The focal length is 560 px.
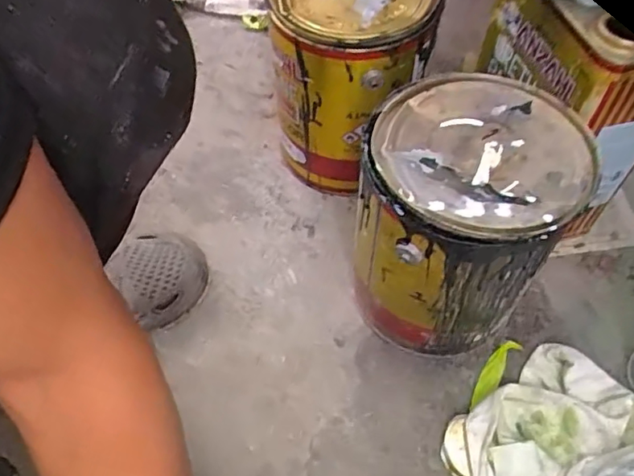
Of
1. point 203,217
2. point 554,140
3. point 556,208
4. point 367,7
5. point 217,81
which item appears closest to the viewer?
point 556,208

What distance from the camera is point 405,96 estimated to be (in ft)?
1.350

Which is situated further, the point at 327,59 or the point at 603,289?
the point at 603,289

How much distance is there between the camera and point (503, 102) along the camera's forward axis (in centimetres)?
41.0

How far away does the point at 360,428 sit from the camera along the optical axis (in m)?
0.488

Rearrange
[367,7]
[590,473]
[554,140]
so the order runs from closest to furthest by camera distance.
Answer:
[554,140] → [590,473] → [367,7]

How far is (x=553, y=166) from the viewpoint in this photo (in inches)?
14.80

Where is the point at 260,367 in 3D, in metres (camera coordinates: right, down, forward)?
(-0.053, 0.122, 0.522)

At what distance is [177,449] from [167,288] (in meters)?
0.274

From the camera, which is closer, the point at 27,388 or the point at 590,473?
the point at 27,388

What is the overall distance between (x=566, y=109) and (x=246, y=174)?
35.6 centimetres

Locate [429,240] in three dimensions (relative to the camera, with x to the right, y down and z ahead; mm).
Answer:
(73, 2, 364)

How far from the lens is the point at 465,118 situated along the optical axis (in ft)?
1.332

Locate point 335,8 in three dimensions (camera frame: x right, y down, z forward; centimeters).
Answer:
(1.5, -19.1, 46.3)

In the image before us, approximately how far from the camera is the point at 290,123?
57.5 centimetres

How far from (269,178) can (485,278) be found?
1.036ft

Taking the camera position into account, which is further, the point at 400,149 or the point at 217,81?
the point at 217,81

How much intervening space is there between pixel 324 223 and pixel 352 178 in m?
0.058

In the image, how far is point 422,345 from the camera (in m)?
0.501

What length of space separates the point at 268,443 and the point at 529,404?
23.1 cm

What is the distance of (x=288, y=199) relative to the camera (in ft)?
2.043

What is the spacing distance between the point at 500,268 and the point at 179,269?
30.2 centimetres

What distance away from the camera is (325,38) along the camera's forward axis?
0.461 m
